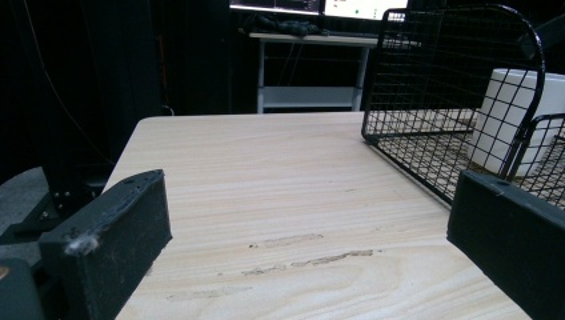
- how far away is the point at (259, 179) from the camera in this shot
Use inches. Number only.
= 11.8
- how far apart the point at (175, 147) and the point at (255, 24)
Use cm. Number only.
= 149.7
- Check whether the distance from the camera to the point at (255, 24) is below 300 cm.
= yes
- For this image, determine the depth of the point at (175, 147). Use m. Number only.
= 0.359
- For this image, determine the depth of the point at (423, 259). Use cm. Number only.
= 20.8
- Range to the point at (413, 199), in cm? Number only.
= 28.3
